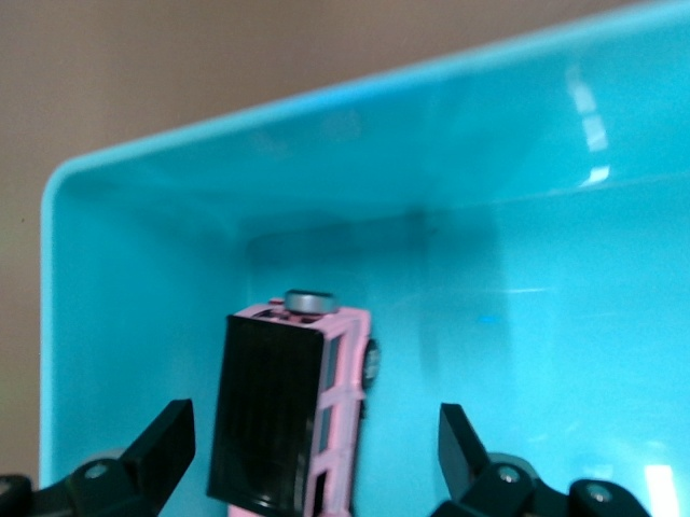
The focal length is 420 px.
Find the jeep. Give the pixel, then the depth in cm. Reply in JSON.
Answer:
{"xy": [291, 420], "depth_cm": 15.0}

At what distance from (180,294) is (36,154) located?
0.702 ft

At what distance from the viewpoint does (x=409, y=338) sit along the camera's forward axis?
19.6 cm

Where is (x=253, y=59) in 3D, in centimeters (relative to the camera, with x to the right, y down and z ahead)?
(-5.4, -11.6, 23.9)

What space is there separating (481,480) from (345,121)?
0.10 m

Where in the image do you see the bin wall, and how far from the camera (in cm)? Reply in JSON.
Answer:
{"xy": [270, 119], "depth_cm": 11.9}

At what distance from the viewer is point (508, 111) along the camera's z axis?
125 millimetres

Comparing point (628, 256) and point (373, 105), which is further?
point (628, 256)

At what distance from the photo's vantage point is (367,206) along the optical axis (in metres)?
0.19

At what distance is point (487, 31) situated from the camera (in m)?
0.20

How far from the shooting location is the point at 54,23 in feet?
0.99

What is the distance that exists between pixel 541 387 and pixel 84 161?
192 mm

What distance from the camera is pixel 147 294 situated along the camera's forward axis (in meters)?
0.16

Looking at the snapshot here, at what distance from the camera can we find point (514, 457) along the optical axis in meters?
0.18

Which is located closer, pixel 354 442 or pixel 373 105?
pixel 373 105

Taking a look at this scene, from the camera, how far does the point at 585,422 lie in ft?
0.56

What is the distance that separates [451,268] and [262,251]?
100 mm

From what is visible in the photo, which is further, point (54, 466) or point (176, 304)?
point (176, 304)

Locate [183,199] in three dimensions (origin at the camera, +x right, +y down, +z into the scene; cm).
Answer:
(-6.6, -2.4, 16.8)
